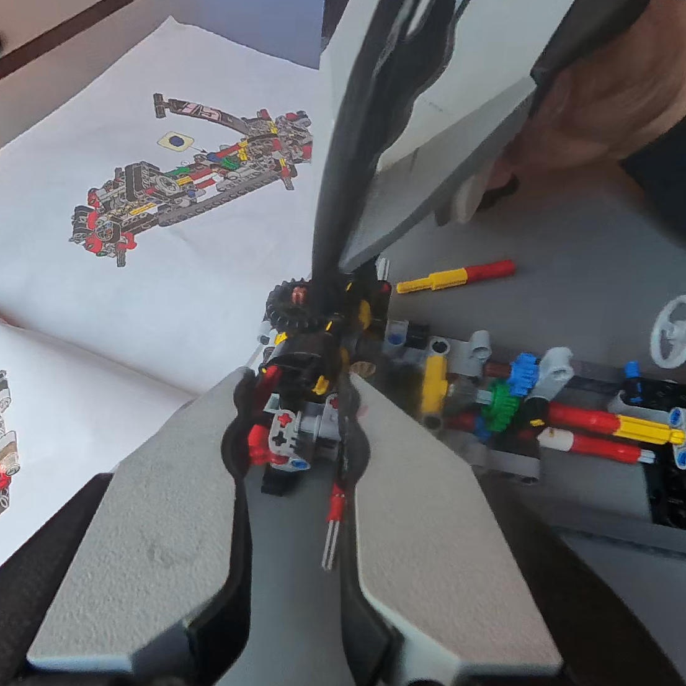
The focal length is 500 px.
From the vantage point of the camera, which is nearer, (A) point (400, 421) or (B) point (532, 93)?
(A) point (400, 421)

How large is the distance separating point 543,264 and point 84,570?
24.2 centimetres

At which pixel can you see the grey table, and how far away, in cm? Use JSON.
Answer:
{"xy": [667, 245], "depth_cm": 27.4}

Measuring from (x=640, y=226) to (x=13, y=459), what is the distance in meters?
0.301

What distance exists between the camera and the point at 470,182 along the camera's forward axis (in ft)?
0.551

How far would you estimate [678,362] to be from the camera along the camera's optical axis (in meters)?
0.167

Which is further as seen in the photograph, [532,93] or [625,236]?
[625,236]

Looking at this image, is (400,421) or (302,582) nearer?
(400,421)

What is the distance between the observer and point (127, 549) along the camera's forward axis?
0.071 meters

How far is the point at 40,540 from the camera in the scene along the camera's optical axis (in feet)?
0.235

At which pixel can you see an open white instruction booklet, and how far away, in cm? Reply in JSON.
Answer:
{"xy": [64, 292], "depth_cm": 21.4}

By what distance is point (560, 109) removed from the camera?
0.702 feet

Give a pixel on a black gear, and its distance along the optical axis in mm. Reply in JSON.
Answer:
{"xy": [286, 302], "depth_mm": 158}

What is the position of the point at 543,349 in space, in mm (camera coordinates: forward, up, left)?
(225, -6, -84)

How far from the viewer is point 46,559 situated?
0.224ft

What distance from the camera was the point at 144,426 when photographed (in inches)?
5.78

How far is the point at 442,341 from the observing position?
18.7 centimetres

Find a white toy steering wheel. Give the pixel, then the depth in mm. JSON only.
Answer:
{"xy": [678, 330], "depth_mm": 171}

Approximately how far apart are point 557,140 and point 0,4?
399 mm

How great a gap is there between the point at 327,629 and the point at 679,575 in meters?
0.121

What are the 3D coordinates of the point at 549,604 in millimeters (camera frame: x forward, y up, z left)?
(68, -37, -29)
